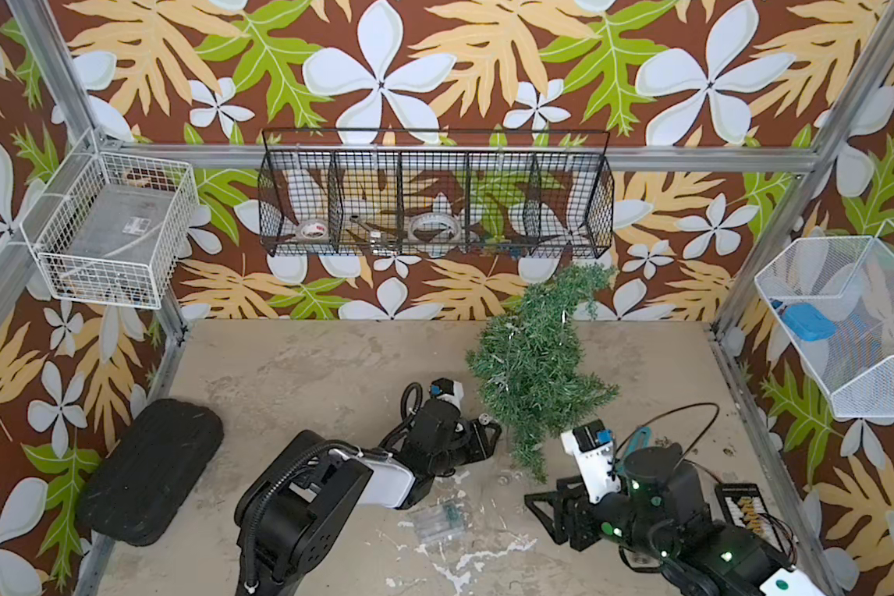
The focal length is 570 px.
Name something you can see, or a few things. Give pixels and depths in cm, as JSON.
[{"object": "black oval pad", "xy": [140, 485], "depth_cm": 91.8}, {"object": "blue object in basket", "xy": [810, 324], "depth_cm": 86.7}, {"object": "black wire basket", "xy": [335, 189], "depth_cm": 98.1}, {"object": "clear battery box", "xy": [448, 521], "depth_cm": 94.3}]
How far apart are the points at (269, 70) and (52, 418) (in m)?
0.617
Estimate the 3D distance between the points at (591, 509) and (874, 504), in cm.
49.9
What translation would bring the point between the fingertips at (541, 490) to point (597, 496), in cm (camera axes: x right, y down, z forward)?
4.7, -1.0, -9.2
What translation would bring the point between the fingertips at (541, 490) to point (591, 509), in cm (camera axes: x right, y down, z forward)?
3.9, 0.4, -9.7
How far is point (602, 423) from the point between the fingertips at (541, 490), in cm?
14.2
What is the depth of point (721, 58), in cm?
84.8
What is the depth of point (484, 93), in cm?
88.5
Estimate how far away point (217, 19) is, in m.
0.804
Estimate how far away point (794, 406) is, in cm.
104.1
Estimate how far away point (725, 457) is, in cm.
103.4
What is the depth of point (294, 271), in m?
1.171
